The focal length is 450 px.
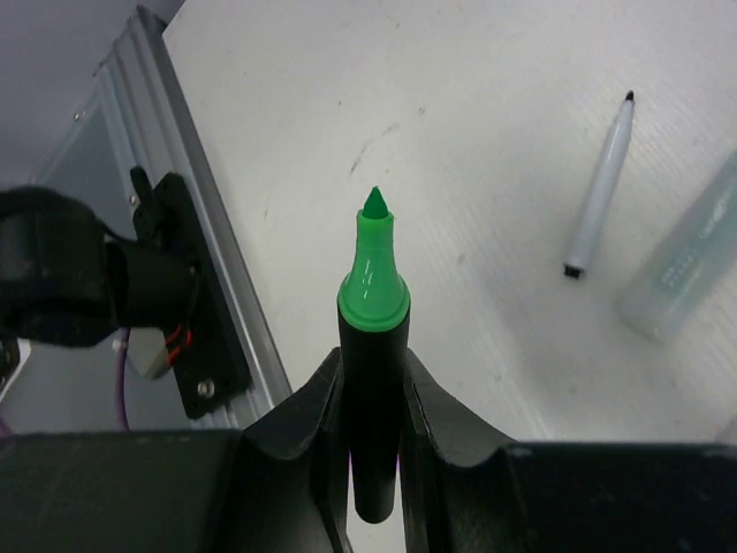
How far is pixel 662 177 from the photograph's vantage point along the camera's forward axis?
0.645ft

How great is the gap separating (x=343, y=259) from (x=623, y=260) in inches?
6.25

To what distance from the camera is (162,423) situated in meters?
0.380

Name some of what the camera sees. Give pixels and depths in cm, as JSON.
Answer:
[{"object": "chunky black highlighter", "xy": [372, 346], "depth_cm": 9.7}, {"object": "pale green barrel", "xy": [686, 265], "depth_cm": 18.0}]

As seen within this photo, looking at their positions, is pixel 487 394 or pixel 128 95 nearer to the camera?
pixel 487 394

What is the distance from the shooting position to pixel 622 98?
0.207 m

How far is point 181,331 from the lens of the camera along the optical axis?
1.137 ft

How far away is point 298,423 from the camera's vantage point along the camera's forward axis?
0.273 ft

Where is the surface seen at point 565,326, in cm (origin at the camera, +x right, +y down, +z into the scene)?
(9.0, 2.0, 21.5)

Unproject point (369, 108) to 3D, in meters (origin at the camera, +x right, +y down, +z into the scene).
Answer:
(-0.005, -0.111, 0.287)

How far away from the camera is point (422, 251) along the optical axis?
260mm

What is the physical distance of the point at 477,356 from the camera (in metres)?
0.238

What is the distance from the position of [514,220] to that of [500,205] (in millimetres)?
11

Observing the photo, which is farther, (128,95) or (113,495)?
(128,95)

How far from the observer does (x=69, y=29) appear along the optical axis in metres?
0.436

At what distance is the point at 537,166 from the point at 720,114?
75 mm
